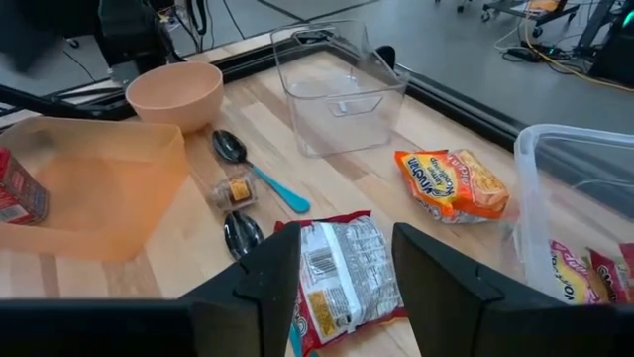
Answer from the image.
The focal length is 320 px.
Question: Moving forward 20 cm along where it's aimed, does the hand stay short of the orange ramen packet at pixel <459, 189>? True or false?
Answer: true

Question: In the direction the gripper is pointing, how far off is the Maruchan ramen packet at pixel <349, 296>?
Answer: 13.9 cm

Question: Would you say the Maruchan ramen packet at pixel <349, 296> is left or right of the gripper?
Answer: right

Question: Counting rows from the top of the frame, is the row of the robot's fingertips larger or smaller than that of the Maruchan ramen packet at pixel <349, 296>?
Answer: smaller

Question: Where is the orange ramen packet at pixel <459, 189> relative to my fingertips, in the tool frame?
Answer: right 15.0 cm; down 8.2 cm; forward 24.1 cm

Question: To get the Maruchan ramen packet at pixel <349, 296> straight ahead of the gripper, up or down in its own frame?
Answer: down

